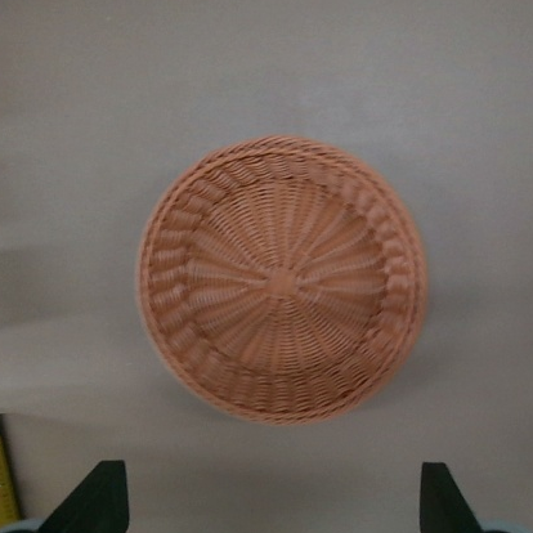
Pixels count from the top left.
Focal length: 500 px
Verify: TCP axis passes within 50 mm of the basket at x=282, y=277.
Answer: yes
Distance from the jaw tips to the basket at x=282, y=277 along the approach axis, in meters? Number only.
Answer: 0.390
